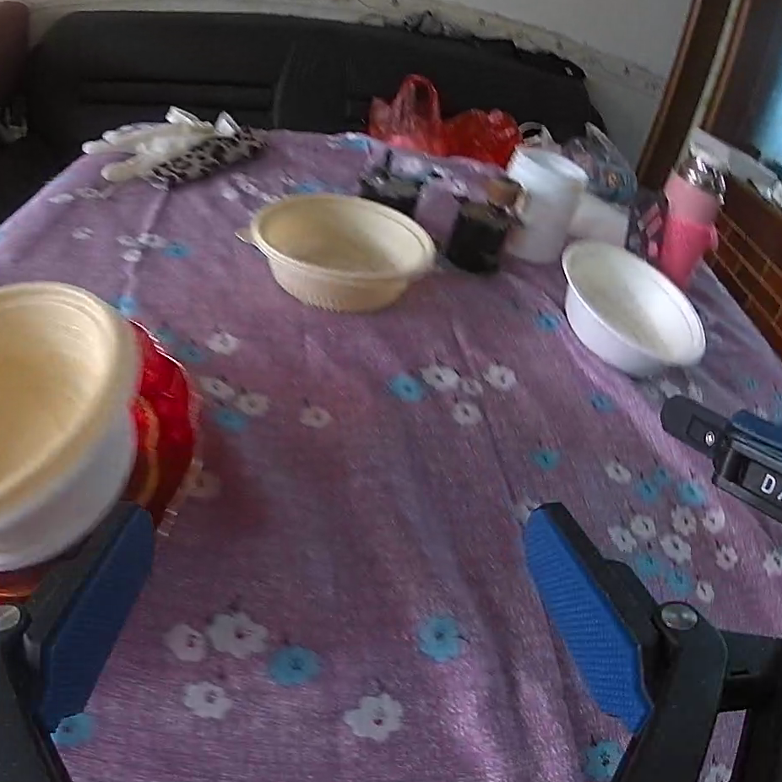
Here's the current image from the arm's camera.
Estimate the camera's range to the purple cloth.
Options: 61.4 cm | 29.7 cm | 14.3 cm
29.7 cm
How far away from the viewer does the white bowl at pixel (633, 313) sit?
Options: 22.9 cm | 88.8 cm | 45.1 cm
45.1 cm
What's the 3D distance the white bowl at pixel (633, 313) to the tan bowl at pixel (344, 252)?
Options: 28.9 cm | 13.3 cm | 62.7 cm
28.9 cm
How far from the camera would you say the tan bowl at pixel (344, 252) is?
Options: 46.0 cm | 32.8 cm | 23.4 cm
46.0 cm
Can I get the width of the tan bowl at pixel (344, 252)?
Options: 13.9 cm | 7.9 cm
13.9 cm
